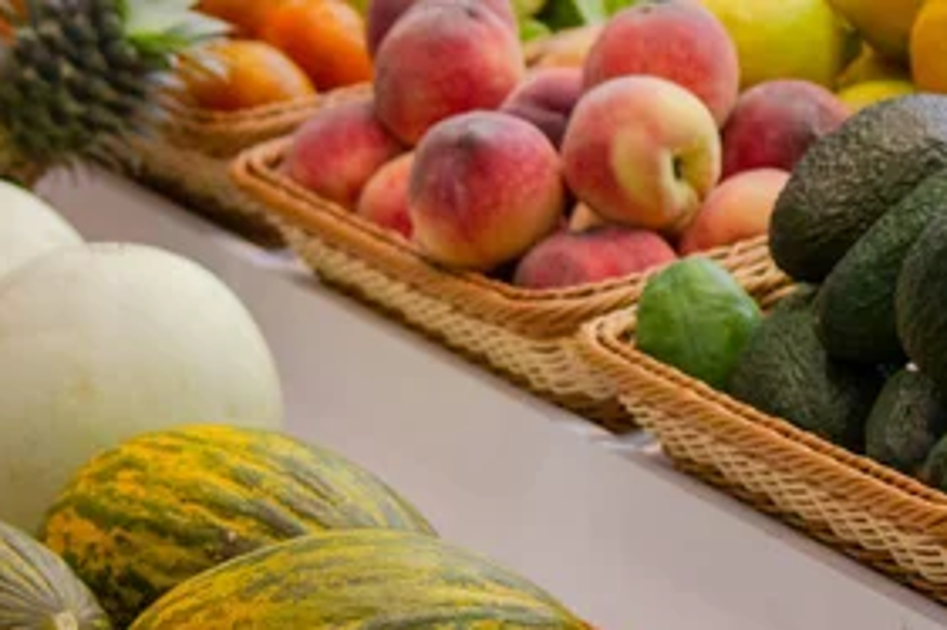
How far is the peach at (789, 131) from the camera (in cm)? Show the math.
Opposite edges: (724, 122), (843, 121)
True span ~ 13.7 cm
Apparent span = sqrt((843 - 724)**2 + (122 - 121)**2) = 119 px
Focal length ~ 2470 px
Distance = focal length * true span / apparent span = 2470 * 13.7 / 119 = 284.4 cm
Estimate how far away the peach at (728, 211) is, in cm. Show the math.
Opposite edges: (681, 249), (790, 175)
True span ~ 14.5 cm
Apparent span = sqrt((790 - 681)**2 + (249 - 175)**2) = 132 px
Distance = focal length * true span / apparent span = 2470 * 14.5 / 132 = 271.3 cm
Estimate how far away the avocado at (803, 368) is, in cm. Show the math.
Opposite edges: (750, 336), (874, 398)
True span ~ 13.0 cm
Apparent span = sqrt((874 - 750)**2 + (398 - 336)**2) = 139 px
Distance = focal length * true span / apparent span = 2470 * 13.0 / 139 = 231.0 cm
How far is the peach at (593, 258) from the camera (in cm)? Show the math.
Opposite edges: (511, 279), (674, 249)
True span ~ 17.9 cm
Apparent span = sqrt((674 - 511)**2 + (279 - 249)**2) = 166 px
Distance = focal length * true span / apparent span = 2470 * 17.9 / 166 = 266.3 cm
